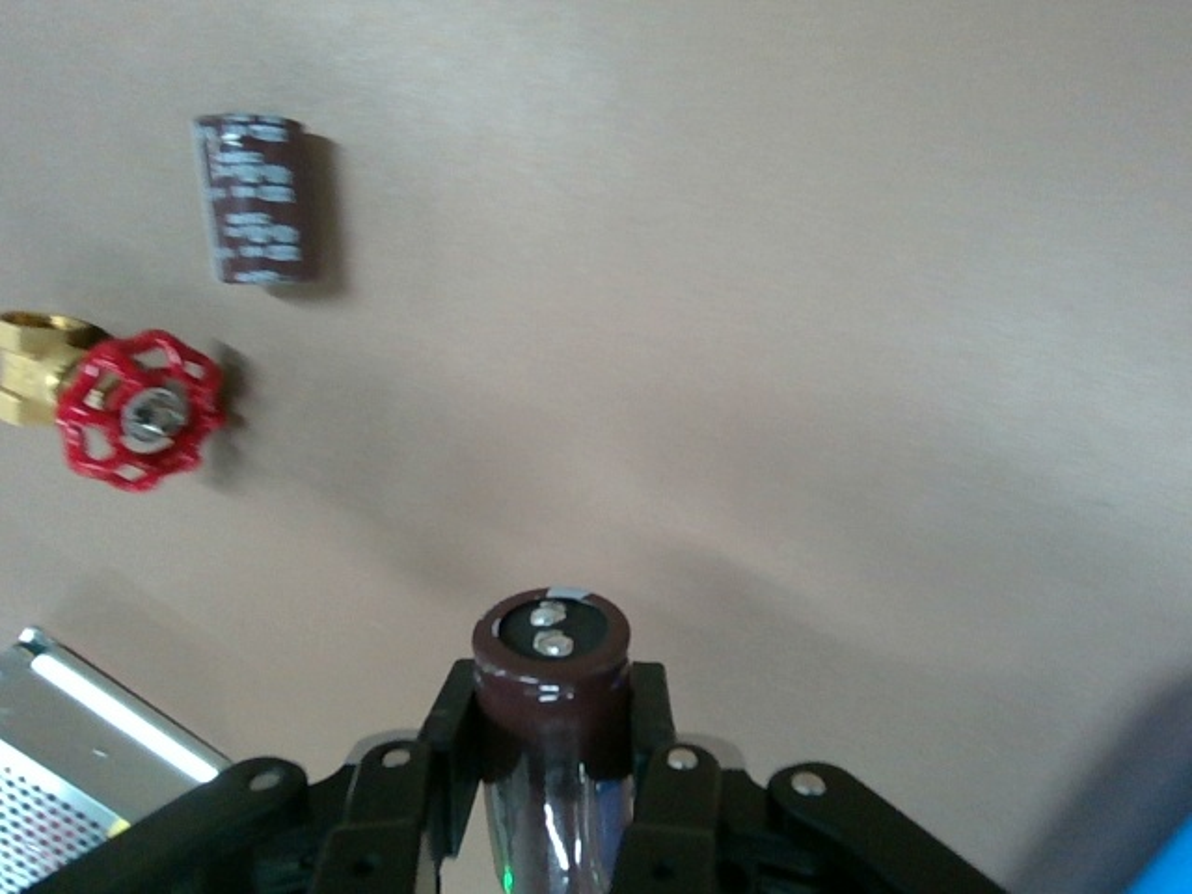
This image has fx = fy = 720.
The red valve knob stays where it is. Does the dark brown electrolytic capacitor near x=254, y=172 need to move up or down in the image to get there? down
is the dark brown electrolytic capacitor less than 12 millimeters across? no
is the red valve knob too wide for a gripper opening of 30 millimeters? yes
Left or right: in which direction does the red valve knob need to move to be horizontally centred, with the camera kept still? right
